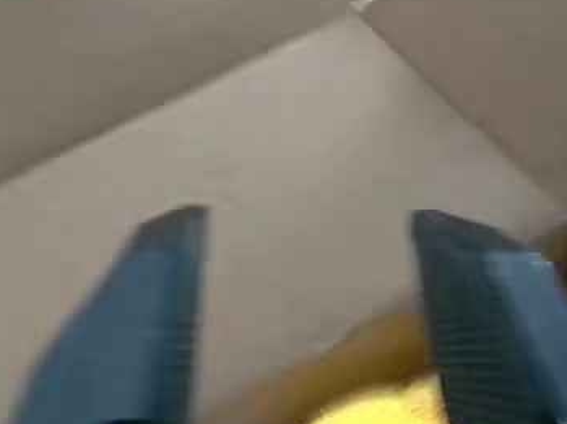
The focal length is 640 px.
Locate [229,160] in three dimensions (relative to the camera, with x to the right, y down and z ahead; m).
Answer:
(-0.017, -0.016, 0.202)

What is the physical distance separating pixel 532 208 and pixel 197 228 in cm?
11.8

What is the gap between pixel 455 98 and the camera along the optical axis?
0.667 feet

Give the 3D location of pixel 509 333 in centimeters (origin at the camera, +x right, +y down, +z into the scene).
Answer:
(2.3, 1.2, 6.6)

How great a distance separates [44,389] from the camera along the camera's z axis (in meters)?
0.06

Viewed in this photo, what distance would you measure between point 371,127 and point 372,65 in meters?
0.03

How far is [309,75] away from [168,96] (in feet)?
0.17

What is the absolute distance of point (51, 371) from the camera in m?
0.06

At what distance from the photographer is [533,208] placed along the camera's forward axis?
0.571 ft

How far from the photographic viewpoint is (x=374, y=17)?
228 millimetres

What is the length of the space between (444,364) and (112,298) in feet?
0.15

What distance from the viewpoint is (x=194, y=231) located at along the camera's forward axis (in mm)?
84

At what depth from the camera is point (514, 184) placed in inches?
7.08

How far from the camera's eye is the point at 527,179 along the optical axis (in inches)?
7.11

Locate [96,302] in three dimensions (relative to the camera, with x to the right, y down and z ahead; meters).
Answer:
(-0.020, 0.010, 0.069)

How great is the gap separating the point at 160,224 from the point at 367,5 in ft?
0.56

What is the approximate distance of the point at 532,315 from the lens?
66mm
